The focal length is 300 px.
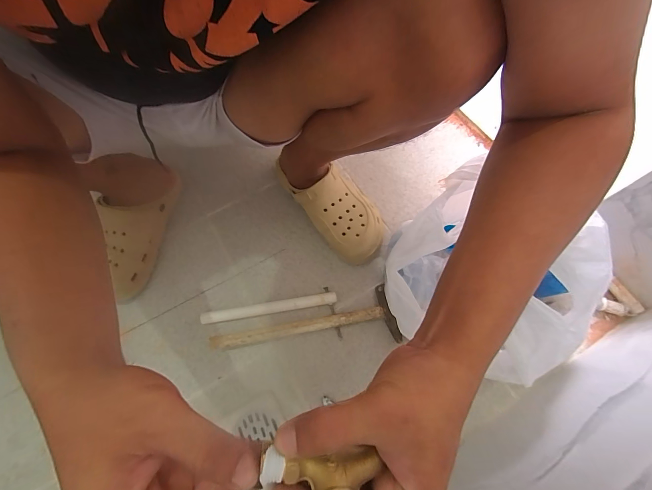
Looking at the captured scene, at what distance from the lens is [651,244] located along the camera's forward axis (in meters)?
0.461

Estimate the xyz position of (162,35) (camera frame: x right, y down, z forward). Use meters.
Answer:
(-0.185, -0.237, 0.344)

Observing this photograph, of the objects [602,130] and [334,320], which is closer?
[602,130]

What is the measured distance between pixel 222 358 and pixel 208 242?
224 mm

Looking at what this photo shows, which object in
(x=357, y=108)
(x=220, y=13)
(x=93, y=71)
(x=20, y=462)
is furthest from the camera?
(x=20, y=462)

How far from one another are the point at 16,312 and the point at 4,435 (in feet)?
1.544

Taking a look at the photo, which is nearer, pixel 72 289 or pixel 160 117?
pixel 72 289

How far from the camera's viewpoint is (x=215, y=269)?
584mm

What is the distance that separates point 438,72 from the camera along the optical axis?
0.210 m

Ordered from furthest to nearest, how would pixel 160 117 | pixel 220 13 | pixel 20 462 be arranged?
pixel 20 462 > pixel 160 117 > pixel 220 13

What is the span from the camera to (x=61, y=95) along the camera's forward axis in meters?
0.337

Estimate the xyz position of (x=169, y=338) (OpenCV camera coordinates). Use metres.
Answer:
(-0.274, 0.164, 0.532)

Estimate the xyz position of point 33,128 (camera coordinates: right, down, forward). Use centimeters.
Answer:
(-25.8, -10.3, 26.8)

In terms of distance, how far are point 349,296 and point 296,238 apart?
153 millimetres

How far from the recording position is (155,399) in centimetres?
17.2

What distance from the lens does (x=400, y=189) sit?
2.088 ft

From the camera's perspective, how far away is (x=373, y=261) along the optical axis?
58.6 centimetres

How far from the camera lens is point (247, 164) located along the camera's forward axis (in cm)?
66.7

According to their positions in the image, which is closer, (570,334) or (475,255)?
(475,255)

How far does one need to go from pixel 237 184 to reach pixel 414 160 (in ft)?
1.278

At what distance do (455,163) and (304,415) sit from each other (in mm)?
625

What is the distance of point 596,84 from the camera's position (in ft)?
0.719

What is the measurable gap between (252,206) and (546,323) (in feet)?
1.738
